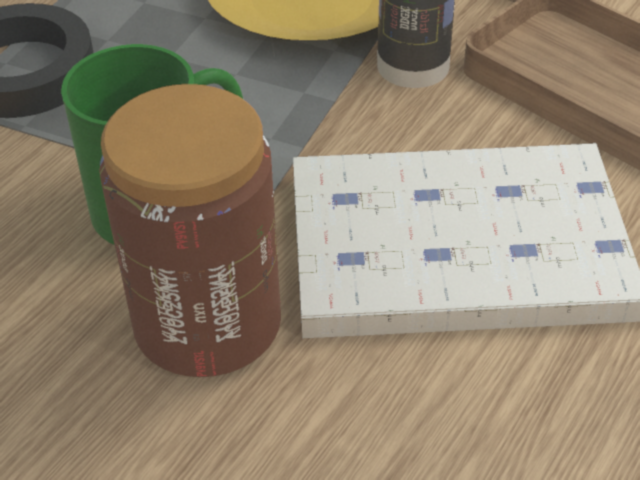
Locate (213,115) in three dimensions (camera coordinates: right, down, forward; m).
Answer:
(-0.055, -0.064, 0.569)

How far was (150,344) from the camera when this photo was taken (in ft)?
2.062

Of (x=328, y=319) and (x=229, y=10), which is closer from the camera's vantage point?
(x=328, y=319)

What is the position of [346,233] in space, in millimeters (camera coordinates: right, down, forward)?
(17, -4, 693)

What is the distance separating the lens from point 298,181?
72.7 cm

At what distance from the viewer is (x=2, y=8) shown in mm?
861

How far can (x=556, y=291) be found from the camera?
657mm

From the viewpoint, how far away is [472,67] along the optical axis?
0.824 metres

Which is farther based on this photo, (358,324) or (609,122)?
(609,122)

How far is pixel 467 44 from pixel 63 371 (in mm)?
381

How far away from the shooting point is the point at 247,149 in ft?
1.805

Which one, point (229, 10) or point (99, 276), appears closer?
point (99, 276)

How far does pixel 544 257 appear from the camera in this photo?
0.676m

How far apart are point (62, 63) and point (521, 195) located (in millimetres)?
347

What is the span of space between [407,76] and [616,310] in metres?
0.255

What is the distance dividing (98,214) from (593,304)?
0.310m

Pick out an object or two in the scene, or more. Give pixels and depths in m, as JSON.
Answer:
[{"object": "book", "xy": [461, 241], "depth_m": 0.687}]

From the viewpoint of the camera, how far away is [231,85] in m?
0.705
